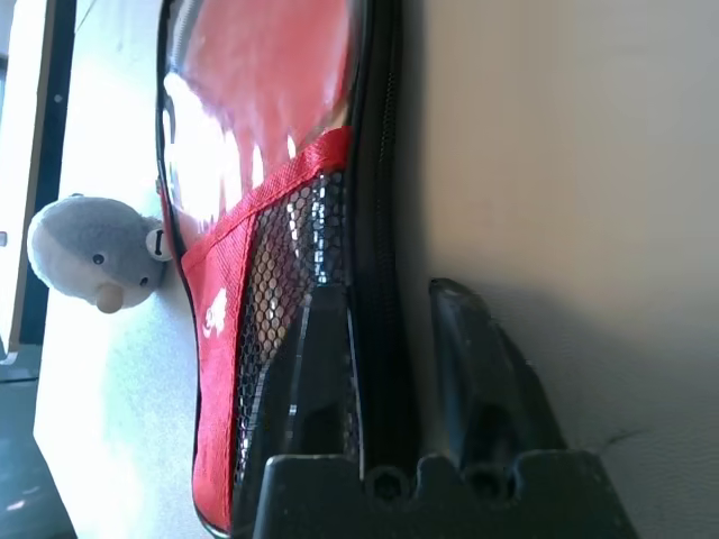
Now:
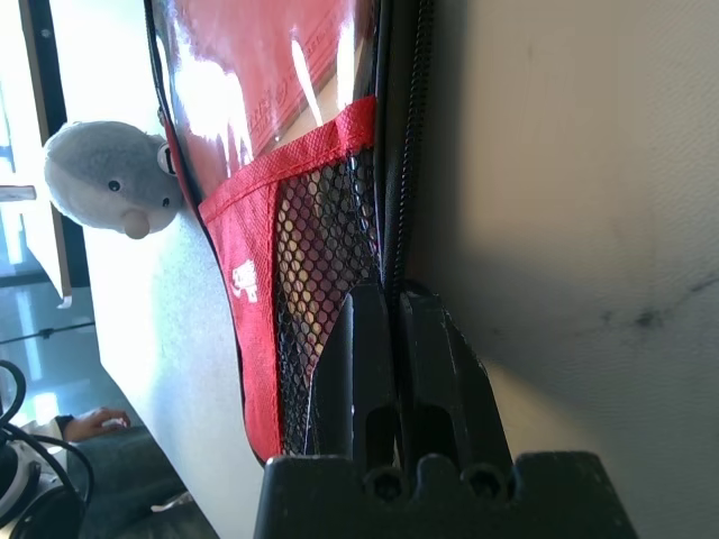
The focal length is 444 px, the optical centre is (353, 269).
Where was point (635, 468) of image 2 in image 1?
out of view
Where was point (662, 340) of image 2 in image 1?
out of view
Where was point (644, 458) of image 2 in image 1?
out of view
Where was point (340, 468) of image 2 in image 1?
on the gripper
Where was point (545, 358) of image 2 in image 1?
out of view
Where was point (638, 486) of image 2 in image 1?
out of view
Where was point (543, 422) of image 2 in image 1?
out of view
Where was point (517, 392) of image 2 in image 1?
out of view
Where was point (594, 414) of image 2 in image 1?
out of view
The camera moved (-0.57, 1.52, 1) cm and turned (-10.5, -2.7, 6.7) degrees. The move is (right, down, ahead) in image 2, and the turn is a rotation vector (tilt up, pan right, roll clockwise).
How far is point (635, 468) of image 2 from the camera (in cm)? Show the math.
Same point in image 1: out of view, so can't triangulate
Depth ≈ 9.4 cm
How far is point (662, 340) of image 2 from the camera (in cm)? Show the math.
Same point in image 1: out of view, so can't triangulate
Depth ≈ 8.8 cm
